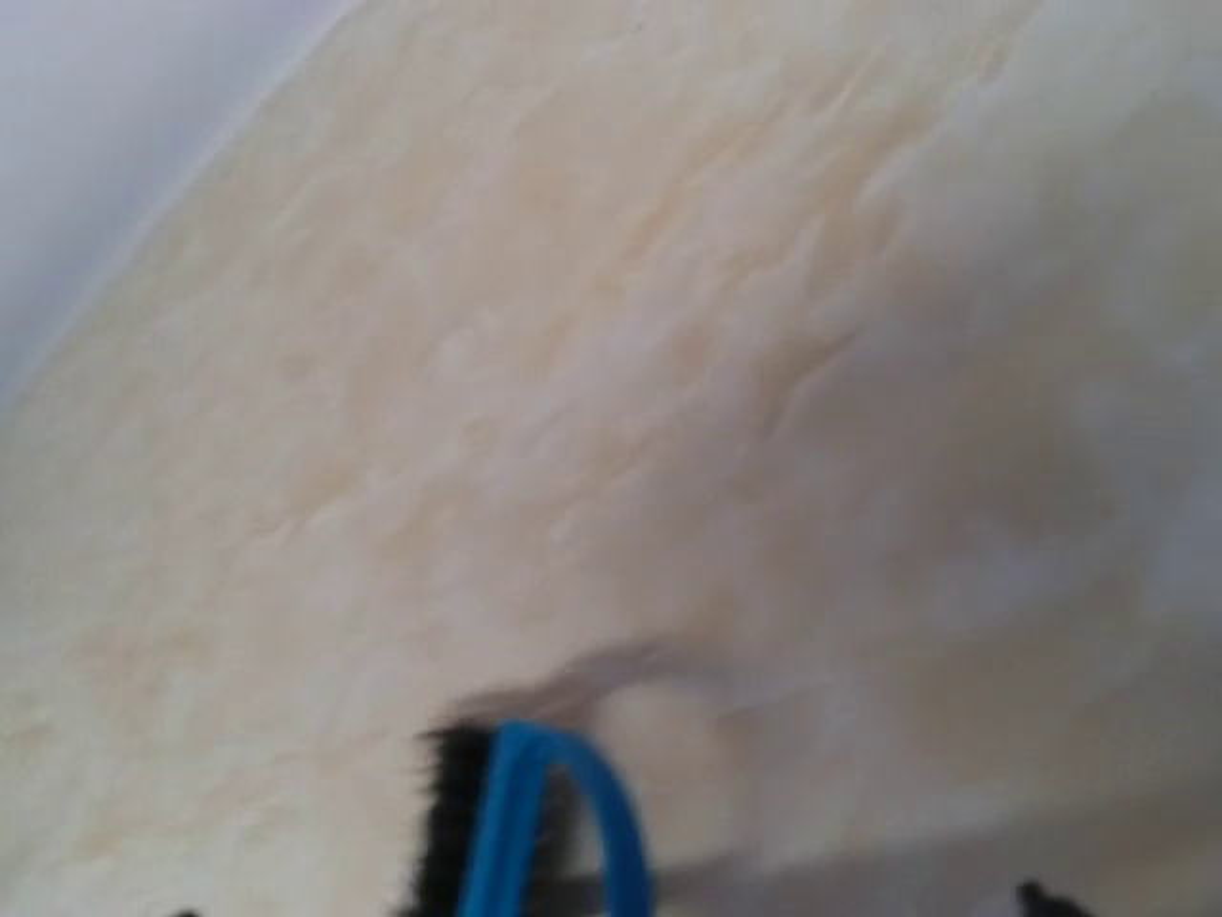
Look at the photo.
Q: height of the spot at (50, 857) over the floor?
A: The spot at (50, 857) is 0.0 cm above the floor.
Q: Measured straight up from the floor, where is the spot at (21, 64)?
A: Measured up from the floor, the spot at (21, 64) is at 8.6 cm.
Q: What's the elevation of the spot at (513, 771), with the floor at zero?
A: Measured up from the floor, the spot at (513, 771) is at 1.6 cm.
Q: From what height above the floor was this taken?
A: The camera is 14.7 cm above the floor.
